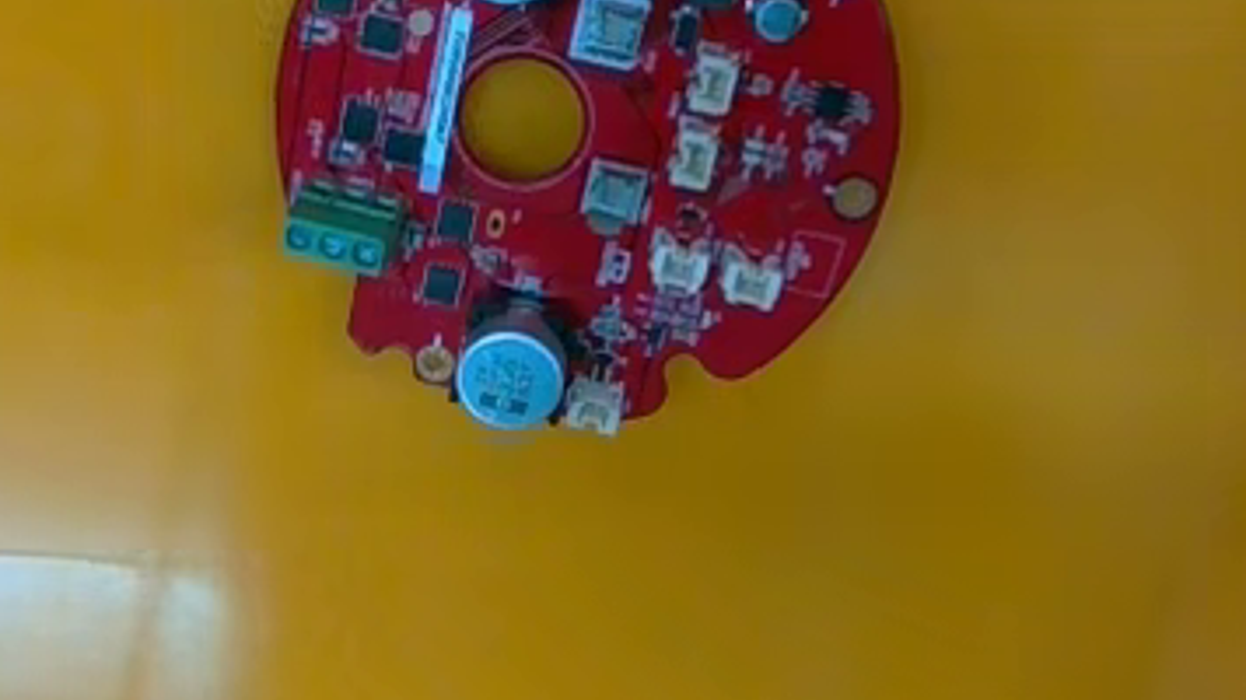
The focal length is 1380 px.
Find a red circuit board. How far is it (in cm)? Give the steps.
Pixel: (733, 236)
Edge pixels: (287, 33), (888, 183)
Size in the image = sqrt((888 - 287)^2 + (183 - 33)^2) = 619 px
Actual size: about 9.0 cm
Distance = focal length * actual size / size in the image = 1380 * 9.0 / 619 = 20.1 cm
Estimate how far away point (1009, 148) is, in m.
0.213
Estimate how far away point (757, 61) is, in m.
0.195
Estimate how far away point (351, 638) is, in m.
0.251
